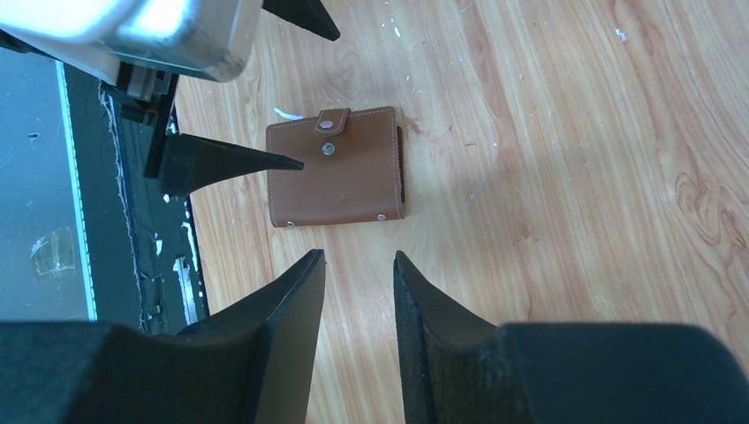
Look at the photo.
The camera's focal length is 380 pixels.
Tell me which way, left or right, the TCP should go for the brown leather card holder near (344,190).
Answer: Left
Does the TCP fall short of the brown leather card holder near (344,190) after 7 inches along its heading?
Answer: No
